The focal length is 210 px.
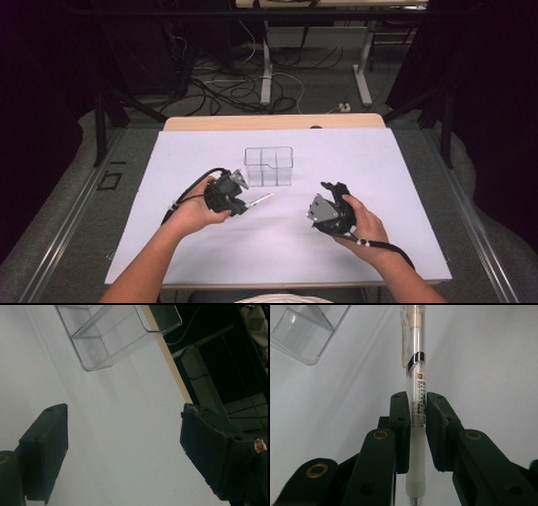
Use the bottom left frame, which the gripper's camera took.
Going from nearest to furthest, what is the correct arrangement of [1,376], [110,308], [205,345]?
[1,376], [110,308], [205,345]

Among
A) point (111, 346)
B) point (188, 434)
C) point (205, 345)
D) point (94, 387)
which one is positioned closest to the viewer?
point (188, 434)

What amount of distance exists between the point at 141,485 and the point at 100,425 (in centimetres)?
8.7

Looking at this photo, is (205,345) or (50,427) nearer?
(50,427)

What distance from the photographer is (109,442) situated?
9.03 inches

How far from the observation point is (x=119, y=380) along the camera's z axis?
280 mm

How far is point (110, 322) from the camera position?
200 mm

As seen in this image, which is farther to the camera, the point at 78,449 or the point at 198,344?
the point at 198,344

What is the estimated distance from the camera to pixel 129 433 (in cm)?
26.1

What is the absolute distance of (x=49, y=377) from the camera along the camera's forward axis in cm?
19.3

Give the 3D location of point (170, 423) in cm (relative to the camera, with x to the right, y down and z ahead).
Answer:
(5.9, 2.9, 35.1)

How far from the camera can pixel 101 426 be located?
0.745 feet

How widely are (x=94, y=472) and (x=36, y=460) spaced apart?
0.144 metres

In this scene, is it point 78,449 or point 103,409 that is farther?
point 103,409

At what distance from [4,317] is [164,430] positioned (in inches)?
9.91

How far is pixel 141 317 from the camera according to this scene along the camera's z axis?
226 millimetres

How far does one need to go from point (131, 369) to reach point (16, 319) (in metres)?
0.170

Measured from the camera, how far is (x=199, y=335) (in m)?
1.571

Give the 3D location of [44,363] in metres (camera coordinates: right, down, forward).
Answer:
(-0.087, -0.042, 0.193)

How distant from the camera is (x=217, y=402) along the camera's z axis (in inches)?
65.34

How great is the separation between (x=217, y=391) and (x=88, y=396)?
1.564 m

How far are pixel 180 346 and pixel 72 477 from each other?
65.52 inches

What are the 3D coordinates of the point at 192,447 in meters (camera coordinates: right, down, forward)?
(0.025, 0.019, 0.095)
